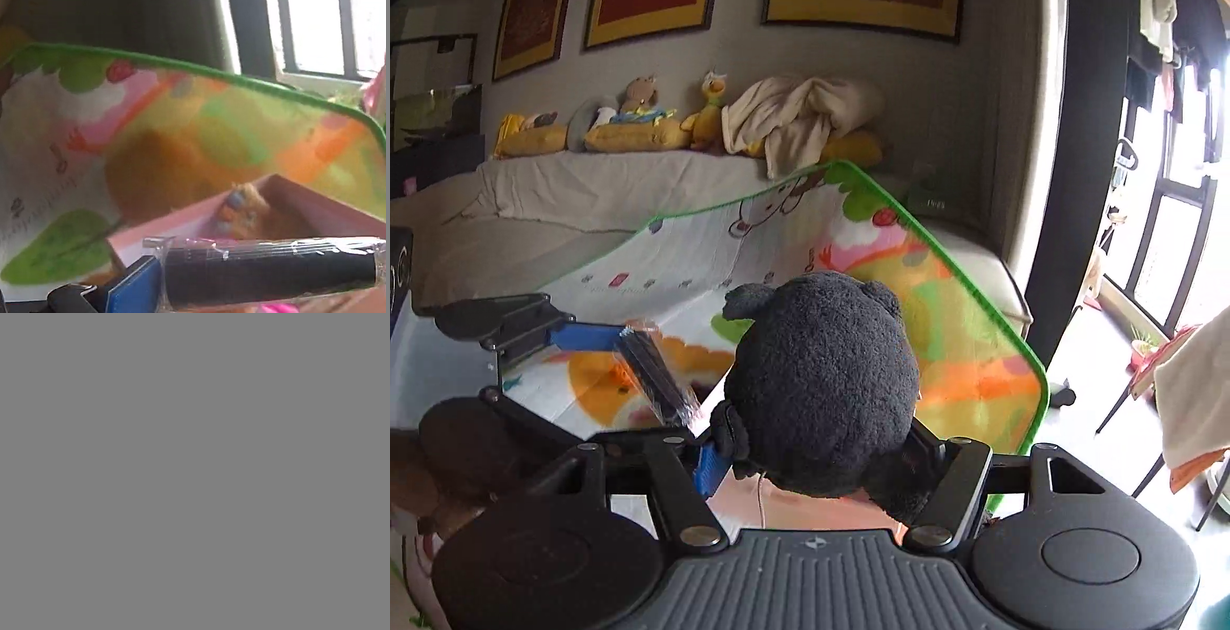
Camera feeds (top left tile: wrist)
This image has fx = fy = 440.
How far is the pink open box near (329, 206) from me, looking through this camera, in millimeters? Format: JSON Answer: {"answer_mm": 393}
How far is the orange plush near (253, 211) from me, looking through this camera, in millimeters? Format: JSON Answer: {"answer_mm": 434}
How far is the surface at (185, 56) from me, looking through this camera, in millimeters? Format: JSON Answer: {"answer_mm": 990}
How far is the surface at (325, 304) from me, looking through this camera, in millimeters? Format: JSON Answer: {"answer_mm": 264}
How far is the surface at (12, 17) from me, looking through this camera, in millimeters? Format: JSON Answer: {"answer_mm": 1139}
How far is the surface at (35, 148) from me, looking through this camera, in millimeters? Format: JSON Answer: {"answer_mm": 628}
